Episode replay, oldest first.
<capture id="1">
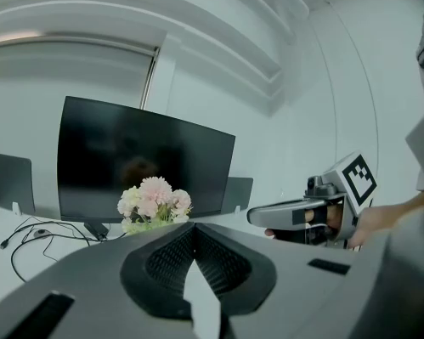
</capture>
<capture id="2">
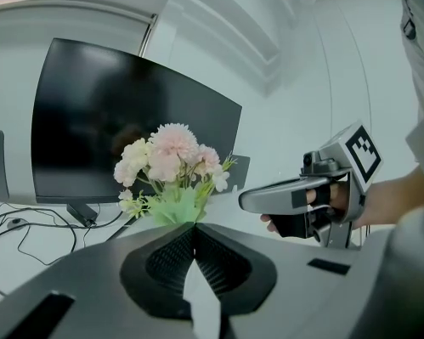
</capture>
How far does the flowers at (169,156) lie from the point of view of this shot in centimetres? ~14.6 centimetres.
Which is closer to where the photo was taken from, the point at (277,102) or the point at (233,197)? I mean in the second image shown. The point at (233,197).
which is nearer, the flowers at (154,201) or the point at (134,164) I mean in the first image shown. The flowers at (154,201).
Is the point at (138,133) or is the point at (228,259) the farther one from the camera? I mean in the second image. The point at (138,133).
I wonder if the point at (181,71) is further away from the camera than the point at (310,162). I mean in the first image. No.
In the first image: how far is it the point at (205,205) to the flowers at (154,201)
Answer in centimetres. ~33.3 centimetres.
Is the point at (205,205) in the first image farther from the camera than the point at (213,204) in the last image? No.
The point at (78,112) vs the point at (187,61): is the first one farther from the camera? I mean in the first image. No.
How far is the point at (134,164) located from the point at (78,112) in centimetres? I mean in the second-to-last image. ~21.1 centimetres.
